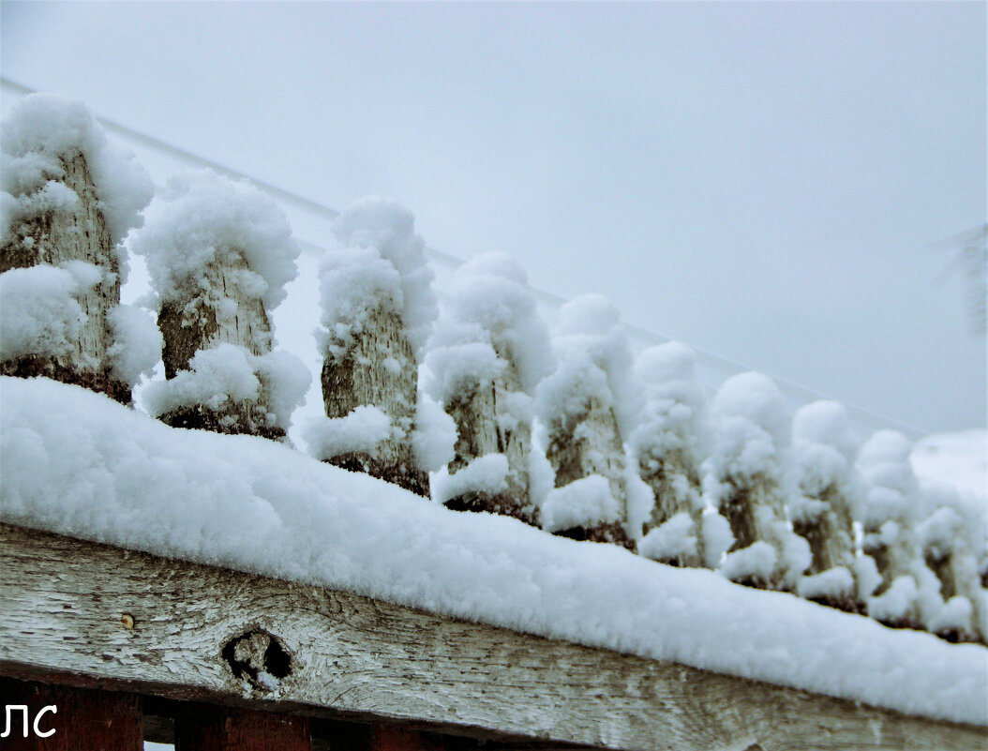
Question: I want to know how far the knot hole in wood is from the camera. Round it.
Answer: 74 centimetres

Question: Distance of the point at 170,488 from the lens? Round it.
Answer: 70 centimetres

Question: Along the viewing direction, how far away is the point at 332,560? Round it.
Answer: 76 centimetres

Question: Find the distance between the point at 256,625 and the camera. Round it.
Answer: 74 centimetres

Question: Could you estimate how far the point at 26,270 is from the camera? Round it.
Answer: 74 centimetres

Question: Q: distance between the knot hole in wood seen at 258,659 and the point at 332,560? Round it.
Answer: 8 centimetres

